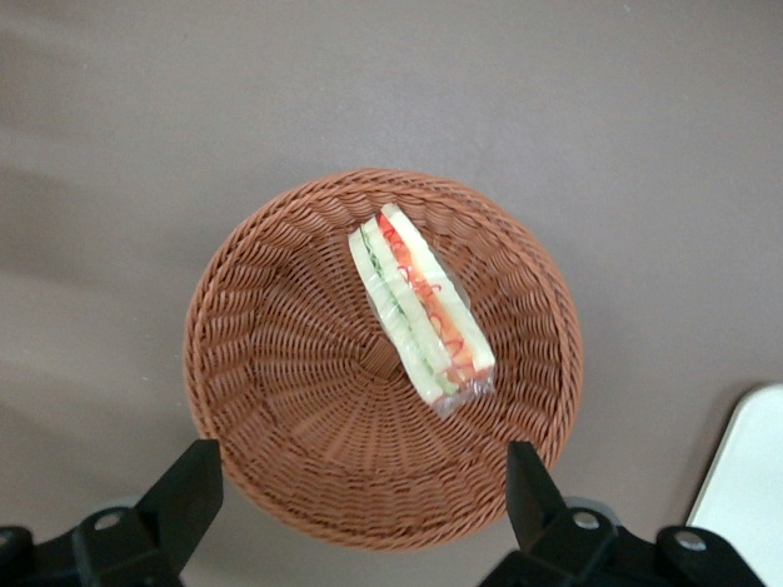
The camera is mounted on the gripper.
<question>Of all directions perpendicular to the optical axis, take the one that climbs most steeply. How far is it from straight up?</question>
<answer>80°</answer>
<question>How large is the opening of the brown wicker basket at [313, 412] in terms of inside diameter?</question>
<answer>27.3 centimeters</answer>
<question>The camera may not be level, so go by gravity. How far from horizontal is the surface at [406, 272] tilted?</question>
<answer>43°</answer>
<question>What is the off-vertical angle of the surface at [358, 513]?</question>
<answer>35°</answer>
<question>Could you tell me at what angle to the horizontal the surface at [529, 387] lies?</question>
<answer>64°</answer>
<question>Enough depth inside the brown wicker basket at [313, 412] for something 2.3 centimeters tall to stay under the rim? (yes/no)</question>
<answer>Yes</answer>
